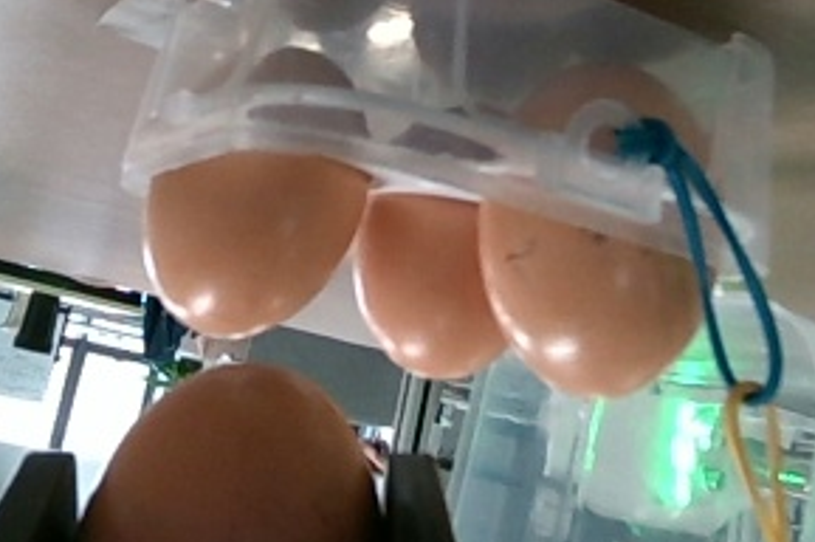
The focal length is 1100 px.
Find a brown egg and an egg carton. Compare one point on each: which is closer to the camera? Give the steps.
Brown egg: at (421, 294), depth: about 21.5 cm
Egg carton: at (390, 46), depth: about 15.9 cm
Comparison: 15.9 < 21.5
Closer: egg carton
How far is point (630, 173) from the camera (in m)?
0.164
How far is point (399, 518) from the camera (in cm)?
13.7
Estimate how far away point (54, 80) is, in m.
0.330
